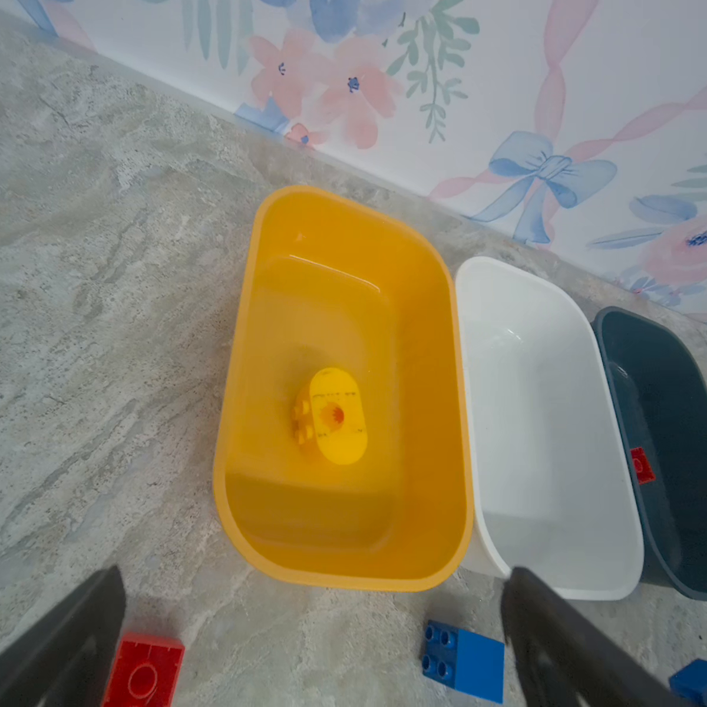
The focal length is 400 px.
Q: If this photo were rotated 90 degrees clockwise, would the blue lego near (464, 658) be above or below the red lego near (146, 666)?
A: below
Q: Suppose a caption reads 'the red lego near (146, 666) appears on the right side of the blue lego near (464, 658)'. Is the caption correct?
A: no
